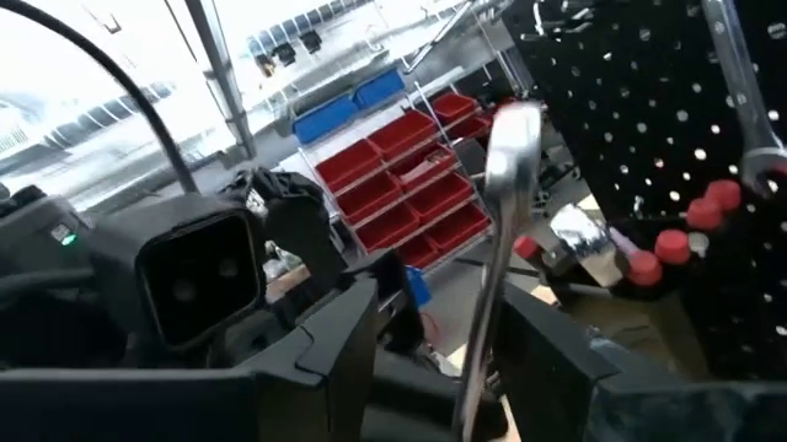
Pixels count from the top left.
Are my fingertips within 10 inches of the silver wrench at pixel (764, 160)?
yep
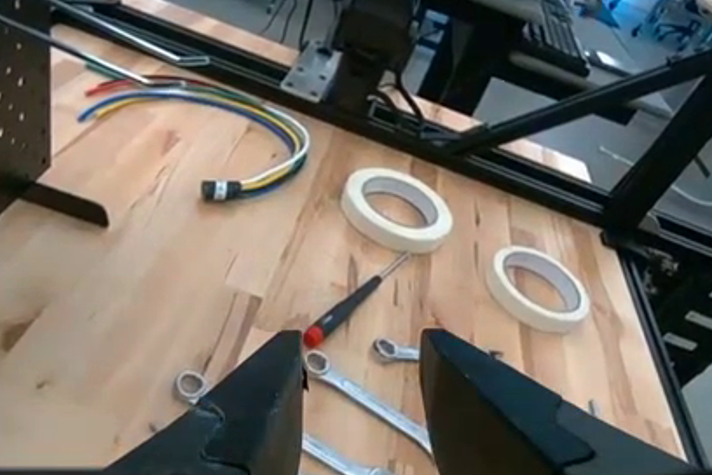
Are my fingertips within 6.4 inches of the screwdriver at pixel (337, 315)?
nope
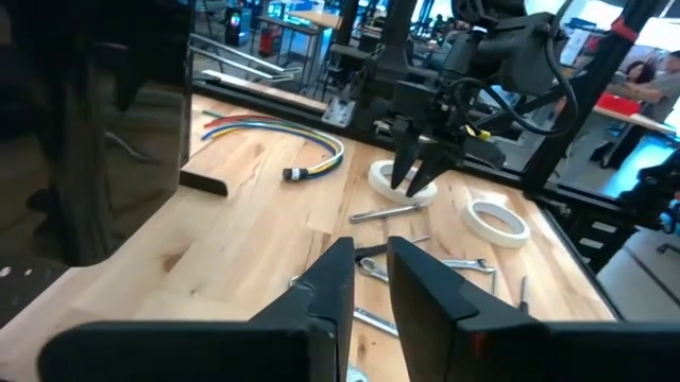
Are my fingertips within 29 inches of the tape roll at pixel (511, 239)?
yep
